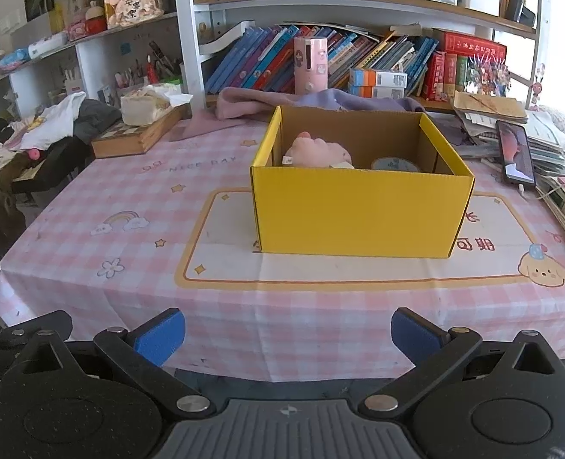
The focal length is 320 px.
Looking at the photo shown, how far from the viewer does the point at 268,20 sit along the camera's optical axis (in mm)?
830

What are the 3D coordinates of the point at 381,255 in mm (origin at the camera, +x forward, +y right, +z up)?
(371, 119, -31)

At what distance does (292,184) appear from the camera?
32.3 centimetres

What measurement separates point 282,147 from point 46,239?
43.0cm

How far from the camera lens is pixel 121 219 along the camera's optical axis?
0.464m

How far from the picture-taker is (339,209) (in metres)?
0.334

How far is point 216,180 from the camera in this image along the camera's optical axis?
21.12 inches

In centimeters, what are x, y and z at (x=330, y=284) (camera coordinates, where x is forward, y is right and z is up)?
(34.8, 5.3, -6.0)

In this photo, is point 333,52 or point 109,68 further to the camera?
point 109,68

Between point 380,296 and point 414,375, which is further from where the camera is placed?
point 380,296

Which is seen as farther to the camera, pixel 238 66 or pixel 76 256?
pixel 238 66

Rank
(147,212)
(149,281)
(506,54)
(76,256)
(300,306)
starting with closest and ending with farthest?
(300,306) < (149,281) < (76,256) < (147,212) < (506,54)

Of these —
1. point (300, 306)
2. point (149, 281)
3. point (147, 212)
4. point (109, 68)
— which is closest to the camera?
point (300, 306)

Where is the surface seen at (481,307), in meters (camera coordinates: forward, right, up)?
(0.304, 0.224, -0.087)

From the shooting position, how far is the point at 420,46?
2.330ft

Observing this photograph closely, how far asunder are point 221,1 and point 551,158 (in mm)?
854

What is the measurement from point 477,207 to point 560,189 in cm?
20.0

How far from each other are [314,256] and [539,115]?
29.09 inches

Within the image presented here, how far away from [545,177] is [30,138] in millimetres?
1248

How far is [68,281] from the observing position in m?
0.361

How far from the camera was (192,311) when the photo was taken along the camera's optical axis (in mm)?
346

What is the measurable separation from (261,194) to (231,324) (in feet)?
0.488

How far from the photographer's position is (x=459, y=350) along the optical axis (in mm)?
69
